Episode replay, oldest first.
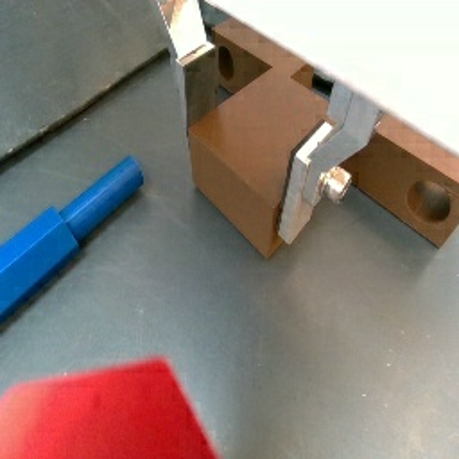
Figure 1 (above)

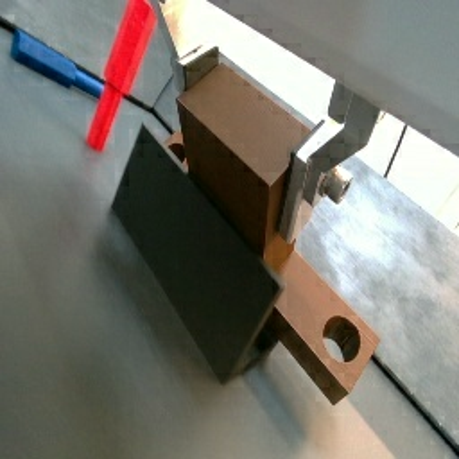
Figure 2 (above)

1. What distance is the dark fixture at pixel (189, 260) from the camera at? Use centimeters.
About 15.4 cm.
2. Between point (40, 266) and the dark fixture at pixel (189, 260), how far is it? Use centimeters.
About 6.9 cm.
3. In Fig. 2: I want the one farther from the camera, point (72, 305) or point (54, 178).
Point (54, 178).
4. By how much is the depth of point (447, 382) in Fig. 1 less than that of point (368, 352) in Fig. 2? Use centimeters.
3.0 cm.
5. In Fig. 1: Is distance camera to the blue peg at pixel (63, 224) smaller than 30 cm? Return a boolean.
True
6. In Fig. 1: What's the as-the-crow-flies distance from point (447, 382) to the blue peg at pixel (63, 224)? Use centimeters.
About 18.0 cm.
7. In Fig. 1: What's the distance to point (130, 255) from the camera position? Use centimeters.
About 15.0 cm.
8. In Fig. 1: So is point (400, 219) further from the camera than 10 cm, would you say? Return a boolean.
True
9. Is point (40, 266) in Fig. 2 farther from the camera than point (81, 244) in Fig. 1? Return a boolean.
False
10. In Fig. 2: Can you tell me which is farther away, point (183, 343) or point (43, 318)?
Point (183, 343).
